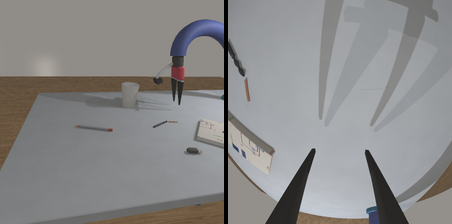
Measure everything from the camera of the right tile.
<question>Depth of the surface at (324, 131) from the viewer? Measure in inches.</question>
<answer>6.2 in.</answer>
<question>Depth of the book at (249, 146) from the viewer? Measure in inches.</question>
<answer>7.3 in.</answer>
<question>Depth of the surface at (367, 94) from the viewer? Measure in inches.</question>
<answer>5.0 in.</answer>
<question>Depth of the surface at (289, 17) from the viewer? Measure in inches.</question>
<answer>3.6 in.</answer>
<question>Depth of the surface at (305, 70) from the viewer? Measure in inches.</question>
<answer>4.8 in.</answer>
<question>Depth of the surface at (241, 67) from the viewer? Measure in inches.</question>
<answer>4.8 in.</answer>
